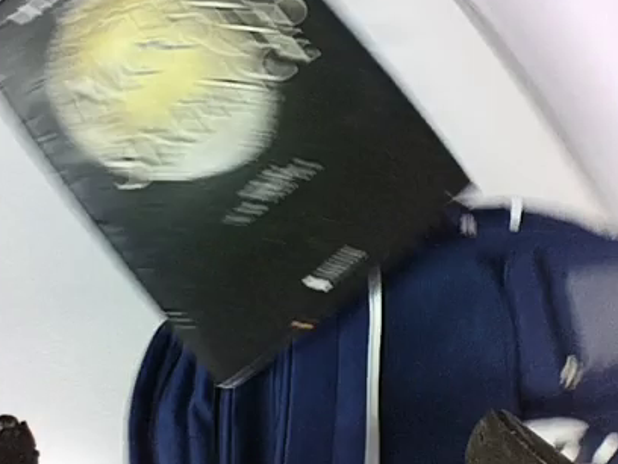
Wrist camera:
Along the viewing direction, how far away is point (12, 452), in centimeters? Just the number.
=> 7.9
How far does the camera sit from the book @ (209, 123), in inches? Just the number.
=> 8.2
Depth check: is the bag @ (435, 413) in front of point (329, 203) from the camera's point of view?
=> no
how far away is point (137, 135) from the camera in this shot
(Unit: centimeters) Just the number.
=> 20.7
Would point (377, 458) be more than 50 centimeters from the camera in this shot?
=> no
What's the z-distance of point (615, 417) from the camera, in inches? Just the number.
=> 13.3
